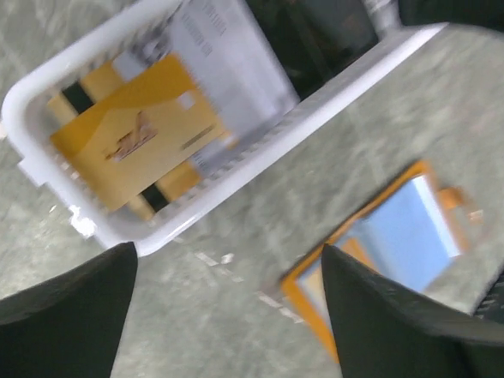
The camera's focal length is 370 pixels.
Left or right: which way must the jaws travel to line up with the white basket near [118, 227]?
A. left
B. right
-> A.
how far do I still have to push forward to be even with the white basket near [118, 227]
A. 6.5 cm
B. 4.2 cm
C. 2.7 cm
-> B.
